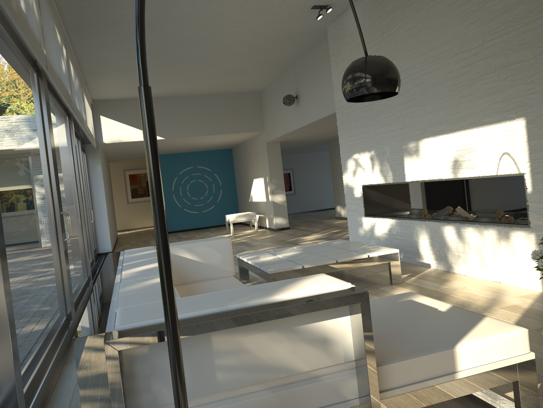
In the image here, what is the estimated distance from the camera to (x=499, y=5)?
3539 mm

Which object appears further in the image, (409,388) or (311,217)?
(311,217)

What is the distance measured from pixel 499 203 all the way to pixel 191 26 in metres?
6.40

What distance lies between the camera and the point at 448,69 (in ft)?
13.6

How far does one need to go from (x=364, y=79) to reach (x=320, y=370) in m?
1.30

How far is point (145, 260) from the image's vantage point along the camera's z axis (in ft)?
8.88

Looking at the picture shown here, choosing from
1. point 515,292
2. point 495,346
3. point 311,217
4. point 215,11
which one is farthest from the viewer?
point 311,217

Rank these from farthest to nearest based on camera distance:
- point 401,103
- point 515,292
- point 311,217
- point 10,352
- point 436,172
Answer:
point 311,217 → point 401,103 → point 436,172 → point 515,292 → point 10,352

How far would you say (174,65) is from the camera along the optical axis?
7422mm

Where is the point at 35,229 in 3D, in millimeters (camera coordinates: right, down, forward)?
(-1470, 198, 2926)

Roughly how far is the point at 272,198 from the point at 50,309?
739 centimetres

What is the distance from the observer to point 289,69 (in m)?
8.40

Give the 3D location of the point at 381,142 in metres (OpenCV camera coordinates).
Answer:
(1.25, -0.63, 5.39)

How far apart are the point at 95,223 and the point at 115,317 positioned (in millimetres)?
8333

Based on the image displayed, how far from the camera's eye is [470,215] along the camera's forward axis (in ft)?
15.1

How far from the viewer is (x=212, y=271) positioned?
3.39 m

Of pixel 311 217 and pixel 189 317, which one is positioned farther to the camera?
pixel 311 217

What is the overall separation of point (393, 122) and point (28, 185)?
12.0 feet

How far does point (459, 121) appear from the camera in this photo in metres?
4.10

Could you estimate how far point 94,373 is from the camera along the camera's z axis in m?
1.29

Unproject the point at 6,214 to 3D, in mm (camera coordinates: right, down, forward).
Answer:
(-1292, 82, 2288)

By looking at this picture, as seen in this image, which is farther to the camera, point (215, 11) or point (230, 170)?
point (230, 170)

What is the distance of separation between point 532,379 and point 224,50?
6.15 metres
